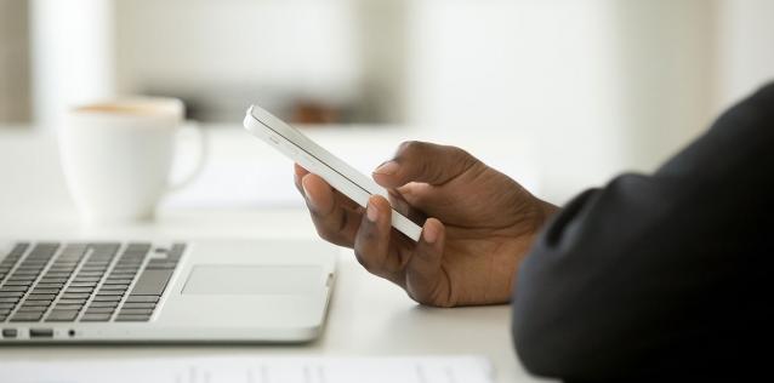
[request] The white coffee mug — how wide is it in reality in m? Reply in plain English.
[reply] The estimated width of the white coffee mug is 0.089 meters.
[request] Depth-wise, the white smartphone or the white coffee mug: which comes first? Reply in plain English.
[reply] Looking at the white smartphone and the white coffee mug, what sits nearer the lens is the white smartphone.
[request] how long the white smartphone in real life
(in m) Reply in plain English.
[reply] Based on the photo, the length of the white smartphone is estimated at 0.118 meters.
